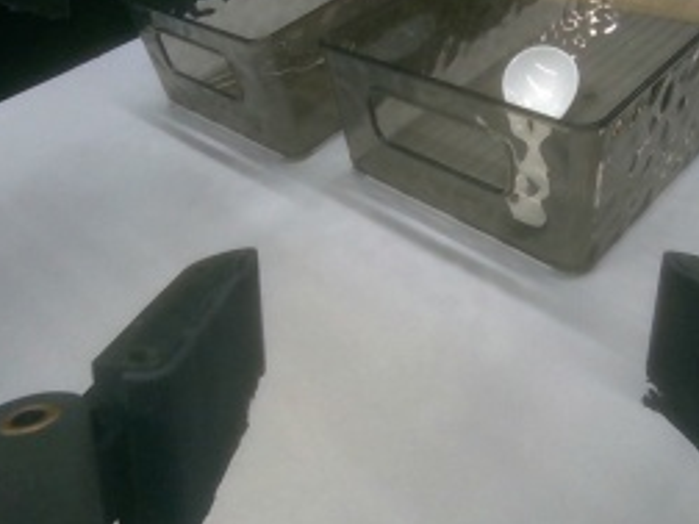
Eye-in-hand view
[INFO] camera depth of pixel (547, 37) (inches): 15.9
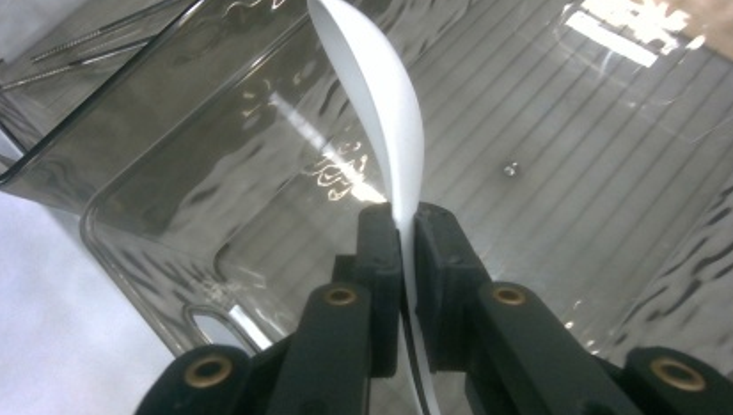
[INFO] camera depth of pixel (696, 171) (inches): 6.8
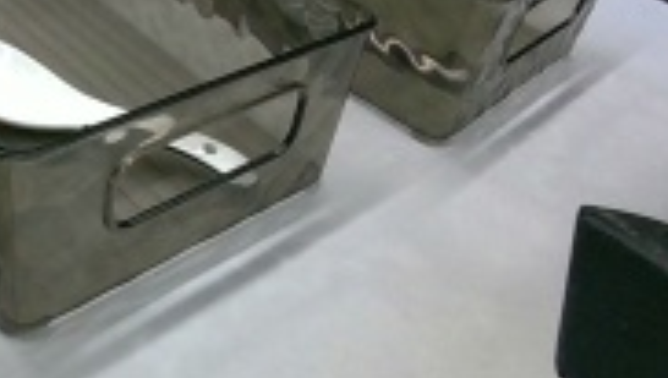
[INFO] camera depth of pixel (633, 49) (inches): 19.5
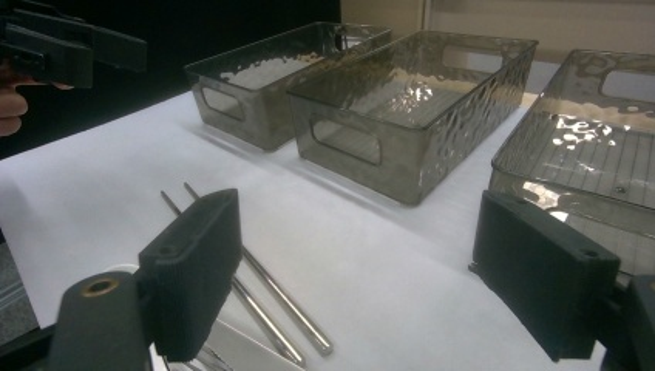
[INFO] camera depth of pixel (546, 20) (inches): 23.2
